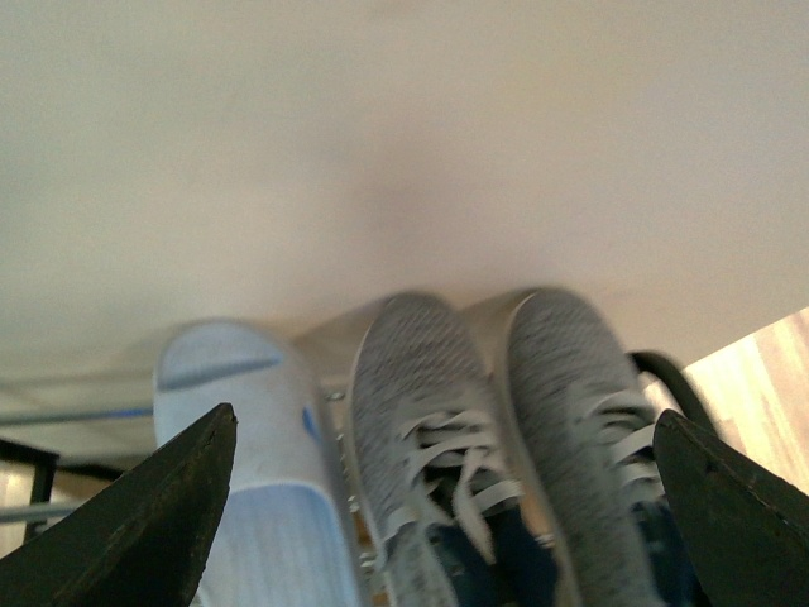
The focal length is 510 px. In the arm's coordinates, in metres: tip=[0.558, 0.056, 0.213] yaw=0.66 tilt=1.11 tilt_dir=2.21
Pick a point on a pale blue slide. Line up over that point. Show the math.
Pale blue slide: pixel (285, 544)
Going straight down, the gripper lands at: (399, 548)
Gap right in the picture ≈ -0.061 m
Gap up in the picture ≈ 0.005 m
Picture right, in the arm's axes = (cos(yaw), sin(yaw)) = (cos(0.66), sin(0.66)) = (0.790, 0.613)
Picture up, in the arm's axes = (-sin(yaw), cos(yaw)) = (-0.613, 0.790)
Move = gap right × picture right + gap up × picture up = -0.061 × (0.790, 0.613) + 0.005 × (-0.613, 0.790) = (-0.051, -0.033) m
Target = tip + move = (0.558, 0.056) + (-0.051, -0.033) = (0.507, 0.023) m
Length of the move = √((-0.051)² + (-0.033)²) = 0.061 m
Lined up already (within 0.02 m)? 0.061 ≥ 0.02, so no
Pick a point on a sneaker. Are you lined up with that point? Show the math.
Sneaker: pixel (427, 468)
Going straight down, the gripper lands at: (399, 548)
Gap right in the picture ≈ 0.012 m
Gap up in the picture ≈ 0.031 m
Picture right, in the arm's axes = (cos(yaw), sin(yaw)) = (cos(0.66), sin(0.66)) = (0.790, 0.613)
Picture up, in the arm's axes = (-sin(yaw), cos(yaw)) = (-0.613, 0.790)
Move = gap right × picture right + gap up × picture up = 0.012 × (0.790, 0.613) + 0.031 × (-0.613, 0.790) = (-0.010, 0.032) m
Target = tip + move = (0.558, 0.056) + (-0.010, 0.032) = (0.548, 0.088) m
Length of the move = √((-0.010)² + 0.032²) = 0.034 m
Lined up (within 0.02 m)? 0.034 ≥ 0.02, so no
